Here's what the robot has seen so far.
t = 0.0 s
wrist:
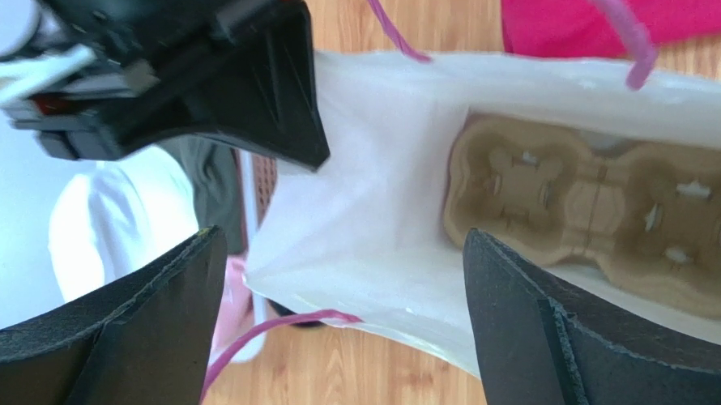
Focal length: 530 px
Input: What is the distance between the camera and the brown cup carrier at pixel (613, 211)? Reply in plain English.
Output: 37.5 cm or so.
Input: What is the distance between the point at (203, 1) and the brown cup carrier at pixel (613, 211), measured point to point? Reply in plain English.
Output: approx 32.2 cm
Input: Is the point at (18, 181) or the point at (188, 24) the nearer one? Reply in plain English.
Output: The point at (188, 24) is closer.
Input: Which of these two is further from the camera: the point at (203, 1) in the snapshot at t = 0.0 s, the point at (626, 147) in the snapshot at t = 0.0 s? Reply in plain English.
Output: The point at (626, 147) in the snapshot at t = 0.0 s.
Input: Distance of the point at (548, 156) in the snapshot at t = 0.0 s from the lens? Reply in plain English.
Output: Its depth is about 40.2 cm.
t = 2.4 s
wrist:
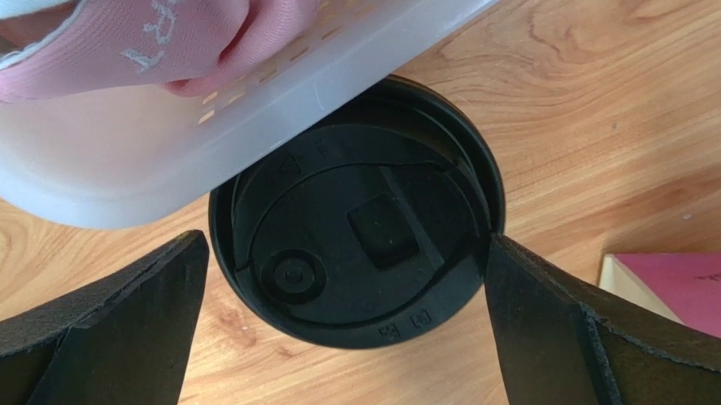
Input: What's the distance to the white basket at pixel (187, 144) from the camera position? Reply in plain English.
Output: I'd say 13.6 cm.
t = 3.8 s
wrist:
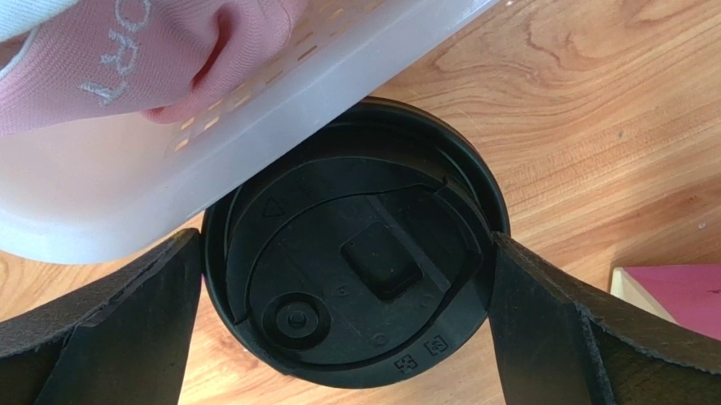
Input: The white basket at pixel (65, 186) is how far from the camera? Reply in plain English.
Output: 13.5 cm or so.
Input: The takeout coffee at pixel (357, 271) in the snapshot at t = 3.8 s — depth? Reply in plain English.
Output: The depth is 13.9 cm.
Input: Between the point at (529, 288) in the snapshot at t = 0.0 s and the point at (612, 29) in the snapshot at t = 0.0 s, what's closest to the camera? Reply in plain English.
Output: The point at (529, 288) in the snapshot at t = 0.0 s is closest.
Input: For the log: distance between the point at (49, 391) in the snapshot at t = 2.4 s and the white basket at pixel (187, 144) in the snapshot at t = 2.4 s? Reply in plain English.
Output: It's about 7.7 cm.
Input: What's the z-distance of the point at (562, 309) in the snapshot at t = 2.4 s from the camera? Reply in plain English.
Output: The camera is 9.5 cm from the point at (562, 309) in the snapshot at t = 2.4 s.
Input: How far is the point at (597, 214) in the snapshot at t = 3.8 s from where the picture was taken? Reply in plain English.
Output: 25.1 cm from the camera.
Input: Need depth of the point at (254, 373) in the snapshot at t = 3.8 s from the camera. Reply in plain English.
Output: About 28.2 cm from the camera.
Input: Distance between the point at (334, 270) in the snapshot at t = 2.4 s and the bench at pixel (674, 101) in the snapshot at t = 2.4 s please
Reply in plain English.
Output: 18.9 cm or so.
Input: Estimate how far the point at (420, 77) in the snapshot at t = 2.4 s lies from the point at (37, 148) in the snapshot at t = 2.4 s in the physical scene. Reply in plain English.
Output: Around 15.5 cm, point to point.
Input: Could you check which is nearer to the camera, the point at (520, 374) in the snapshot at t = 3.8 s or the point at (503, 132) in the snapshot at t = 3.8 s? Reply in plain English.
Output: The nearer one is the point at (520, 374) in the snapshot at t = 3.8 s.
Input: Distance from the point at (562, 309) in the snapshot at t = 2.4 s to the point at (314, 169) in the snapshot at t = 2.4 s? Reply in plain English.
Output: Around 7.0 cm, point to point.
